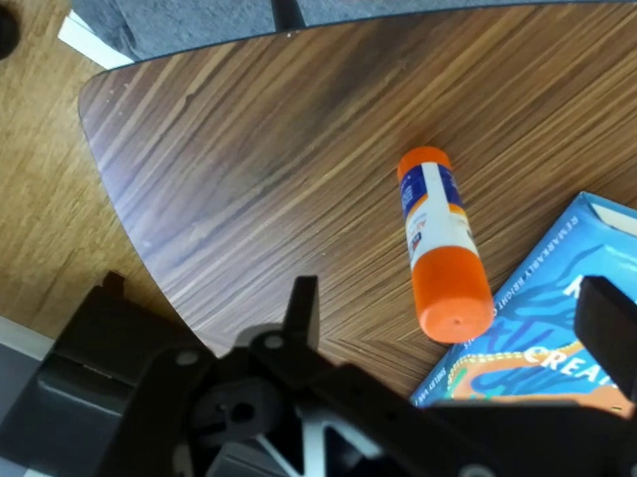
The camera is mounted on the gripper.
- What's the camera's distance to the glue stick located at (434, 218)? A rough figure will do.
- around 8 inches
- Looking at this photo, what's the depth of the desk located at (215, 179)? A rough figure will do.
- around 10 inches
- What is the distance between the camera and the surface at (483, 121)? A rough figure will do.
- around 9 inches
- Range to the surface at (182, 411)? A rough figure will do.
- around 4 inches
